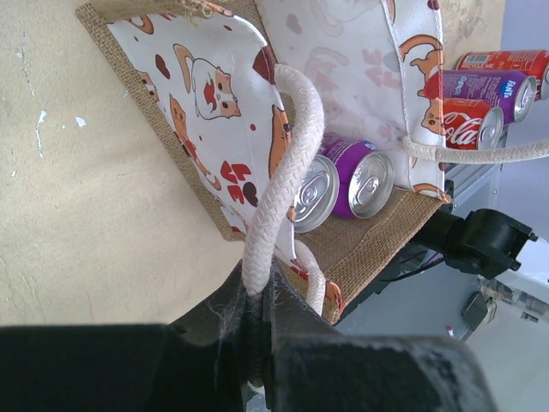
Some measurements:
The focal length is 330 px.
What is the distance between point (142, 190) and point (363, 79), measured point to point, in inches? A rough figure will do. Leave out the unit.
8

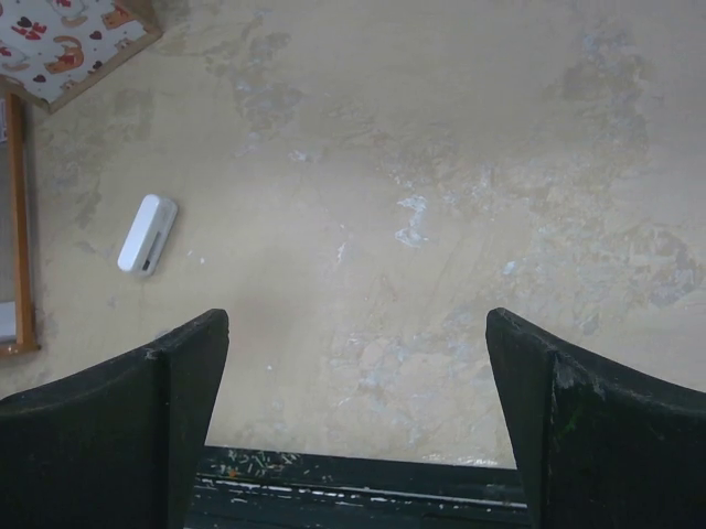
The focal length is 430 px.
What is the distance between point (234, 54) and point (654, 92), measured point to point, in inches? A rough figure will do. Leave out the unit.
20

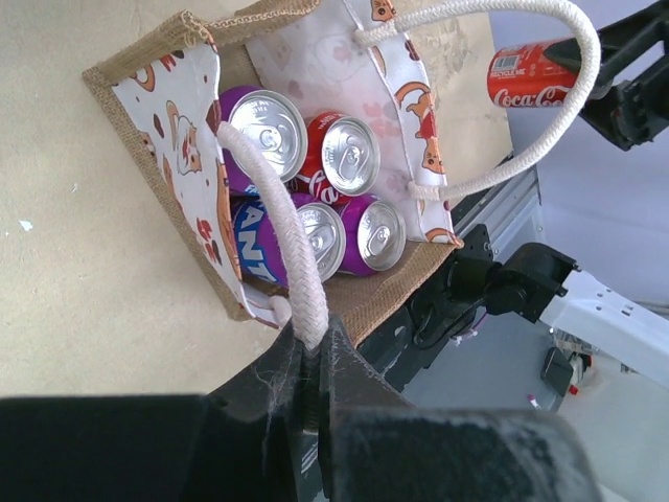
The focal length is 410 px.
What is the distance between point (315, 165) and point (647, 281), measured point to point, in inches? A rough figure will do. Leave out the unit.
28

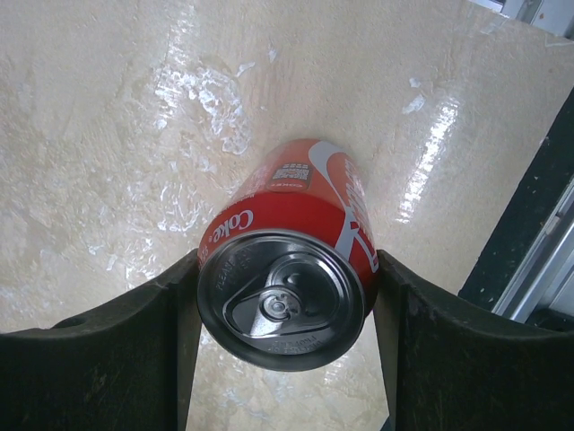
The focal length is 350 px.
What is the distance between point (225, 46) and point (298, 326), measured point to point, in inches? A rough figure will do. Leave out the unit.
6

